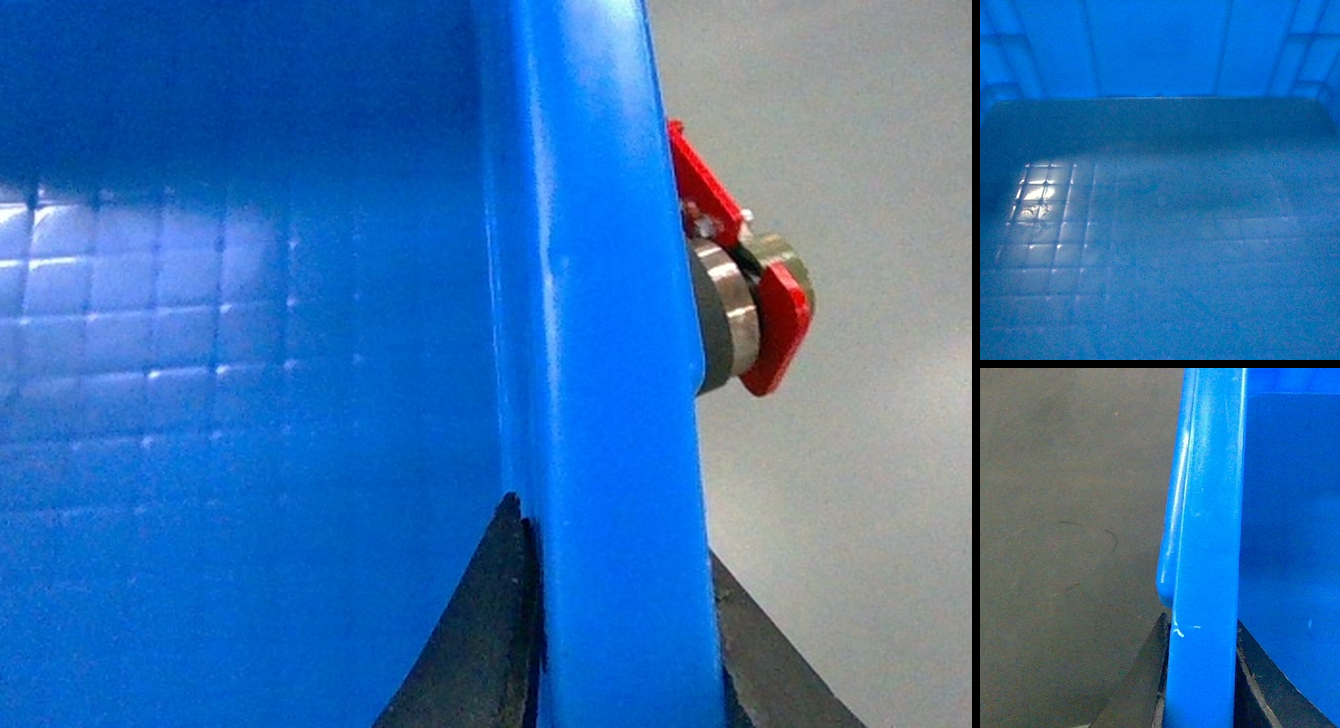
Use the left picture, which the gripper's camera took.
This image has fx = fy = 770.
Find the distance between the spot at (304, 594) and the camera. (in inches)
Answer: 8.6
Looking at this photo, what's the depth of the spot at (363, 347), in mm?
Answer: 245
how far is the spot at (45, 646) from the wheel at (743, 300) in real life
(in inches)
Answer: 10.0
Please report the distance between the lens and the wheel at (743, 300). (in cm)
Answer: 29.0
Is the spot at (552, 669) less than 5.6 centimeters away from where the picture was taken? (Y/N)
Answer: N
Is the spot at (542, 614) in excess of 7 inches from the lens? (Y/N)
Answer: N
